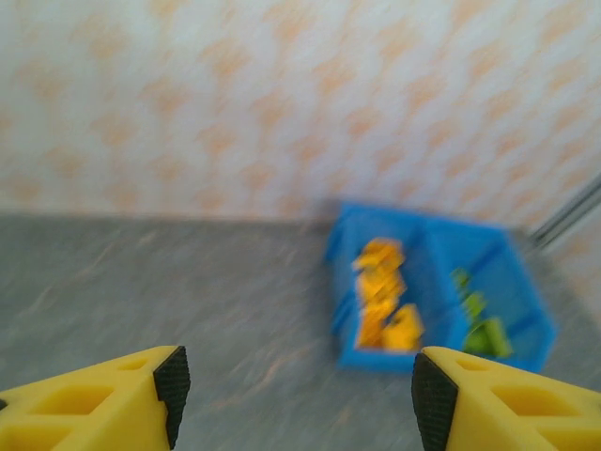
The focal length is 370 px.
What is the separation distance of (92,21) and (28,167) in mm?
252

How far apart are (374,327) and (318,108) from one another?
33.2 centimetres

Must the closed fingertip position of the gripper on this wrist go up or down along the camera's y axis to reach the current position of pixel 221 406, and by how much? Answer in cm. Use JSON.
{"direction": "down", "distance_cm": 19.1}

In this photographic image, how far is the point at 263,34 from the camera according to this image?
44.4 centimetres

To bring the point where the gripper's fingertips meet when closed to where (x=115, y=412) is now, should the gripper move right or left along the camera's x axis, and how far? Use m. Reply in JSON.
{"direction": "left", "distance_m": 0.031}

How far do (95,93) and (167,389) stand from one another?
0.494 m

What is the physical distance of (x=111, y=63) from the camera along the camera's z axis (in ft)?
1.452

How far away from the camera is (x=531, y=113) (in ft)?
1.962

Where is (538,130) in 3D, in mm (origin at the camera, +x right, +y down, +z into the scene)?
(416, -165, 628)

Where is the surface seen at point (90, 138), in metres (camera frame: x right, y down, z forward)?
(-0.287, -0.123, 0.513)

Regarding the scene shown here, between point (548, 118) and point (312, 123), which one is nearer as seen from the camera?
point (312, 123)

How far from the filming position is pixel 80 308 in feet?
1.629

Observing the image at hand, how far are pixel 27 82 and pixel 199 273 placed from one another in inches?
13.03

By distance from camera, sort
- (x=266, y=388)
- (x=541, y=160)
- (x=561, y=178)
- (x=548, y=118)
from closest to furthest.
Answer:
(x=266, y=388) < (x=548, y=118) < (x=541, y=160) < (x=561, y=178)

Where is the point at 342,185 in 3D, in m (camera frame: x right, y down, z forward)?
(0.083, -0.073, 0.660)

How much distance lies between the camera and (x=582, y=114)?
0.613 m

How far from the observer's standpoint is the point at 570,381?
0.607 m

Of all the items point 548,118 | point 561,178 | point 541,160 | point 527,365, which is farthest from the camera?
point 561,178

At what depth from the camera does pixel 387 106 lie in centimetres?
54.8

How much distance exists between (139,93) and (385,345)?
18.87 inches

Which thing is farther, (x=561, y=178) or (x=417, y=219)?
(x=561, y=178)

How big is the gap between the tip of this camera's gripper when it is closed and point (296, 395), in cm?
44.0

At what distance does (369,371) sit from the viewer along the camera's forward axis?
53.6 cm

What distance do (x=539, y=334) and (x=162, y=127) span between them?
2.042 ft

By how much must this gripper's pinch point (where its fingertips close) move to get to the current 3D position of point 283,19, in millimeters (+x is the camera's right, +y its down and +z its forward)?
(-16, -280, 341)

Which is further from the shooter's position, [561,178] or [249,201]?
[561,178]

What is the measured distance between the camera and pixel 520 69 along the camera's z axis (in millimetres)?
532
